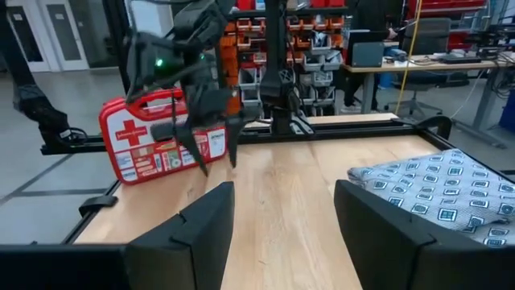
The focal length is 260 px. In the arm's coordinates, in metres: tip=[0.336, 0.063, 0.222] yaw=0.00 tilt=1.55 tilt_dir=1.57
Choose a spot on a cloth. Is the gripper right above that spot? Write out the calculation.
Cloth: pixel (435, 191)
Spot straight below the gripper: below the image
Gap right in the image ≈ 0.234 m
Gap up in the image ≈ 0.228 m
Image right, in the arm's axes = (cos(yaw), sin(yaw)) = (cos(0.00), sin(0.00)) = (1.000, 0.000)
Image up, in the arm's axes = (-sin(yaw), cos(yaw)) = (0.000, 1.000)
Move = gap right * image right + gap up * image up = 0.234 * (1.000, 0.000) + 0.228 * (0.000, 1.000) = (0.234, 0.228) m
Target = tip + move = (0.336, 0.063) + (0.234, 0.228) = (0.570, 0.291) m
Distance to move = sqrt(0.234^2 + 0.228^2) = 0.327 m
Lined up (within 0.02 m)? 0.327 >= 0.02, so no
